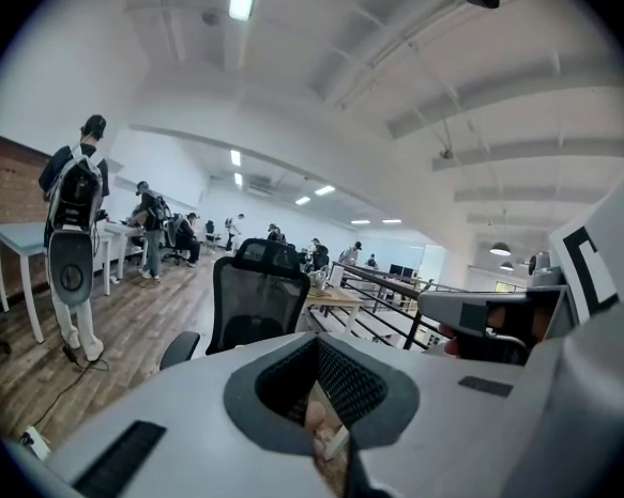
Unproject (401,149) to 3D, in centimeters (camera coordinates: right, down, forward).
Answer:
(190.0, -215.3, 291.1)

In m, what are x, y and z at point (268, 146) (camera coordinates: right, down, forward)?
(-0.586, -1.365, 1.946)

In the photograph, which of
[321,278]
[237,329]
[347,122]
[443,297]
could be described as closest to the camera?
[443,297]

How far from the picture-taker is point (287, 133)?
2012 millimetres

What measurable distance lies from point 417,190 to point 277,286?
388.4 cm

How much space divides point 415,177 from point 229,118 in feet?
12.333

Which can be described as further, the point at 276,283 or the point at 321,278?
the point at 321,278

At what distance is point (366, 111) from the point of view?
2285 millimetres

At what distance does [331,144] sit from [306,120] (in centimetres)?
52.9

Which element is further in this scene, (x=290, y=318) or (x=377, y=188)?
(x=377, y=188)

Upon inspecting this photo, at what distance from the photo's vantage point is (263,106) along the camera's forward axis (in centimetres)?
181.9

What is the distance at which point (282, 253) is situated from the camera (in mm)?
872

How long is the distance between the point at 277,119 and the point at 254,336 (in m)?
2.567

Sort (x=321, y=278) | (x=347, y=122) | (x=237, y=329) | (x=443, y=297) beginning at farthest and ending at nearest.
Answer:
(x=347, y=122)
(x=321, y=278)
(x=237, y=329)
(x=443, y=297)

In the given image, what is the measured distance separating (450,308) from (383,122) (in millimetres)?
3588

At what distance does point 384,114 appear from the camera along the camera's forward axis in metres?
2.278

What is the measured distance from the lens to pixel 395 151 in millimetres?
2847

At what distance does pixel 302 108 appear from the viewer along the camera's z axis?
202.8cm

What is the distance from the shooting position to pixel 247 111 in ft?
5.757

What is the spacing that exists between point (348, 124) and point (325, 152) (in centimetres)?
76.4

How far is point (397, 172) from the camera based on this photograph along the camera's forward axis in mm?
2936

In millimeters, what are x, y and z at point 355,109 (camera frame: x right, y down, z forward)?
(740, -2417, 2270)

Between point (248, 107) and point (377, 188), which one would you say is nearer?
point (248, 107)
